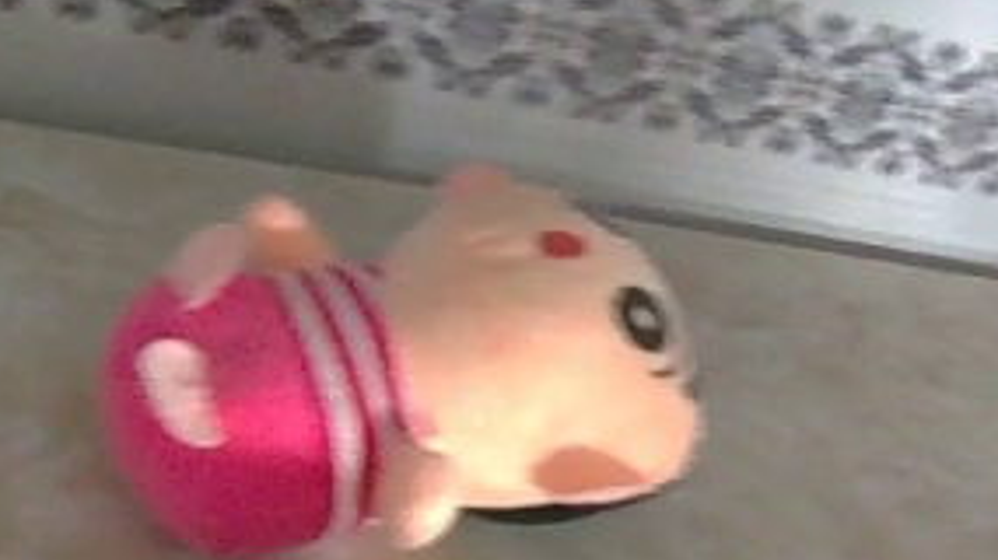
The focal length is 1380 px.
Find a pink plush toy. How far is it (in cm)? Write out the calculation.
Position in the image: (299, 393)
Edge pixels: (107, 413), (680, 315)
Size in the image = sqrt((680 - 107)^2 + (413 - 315)^2) = 581 px
Physical size: about 16.7 cm
Distance = focal length * physical size / size in the image = 1380 * 16.7 / 581 = 39.7 cm
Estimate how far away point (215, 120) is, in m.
0.548
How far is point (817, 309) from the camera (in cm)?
61.0
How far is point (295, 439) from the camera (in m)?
0.366
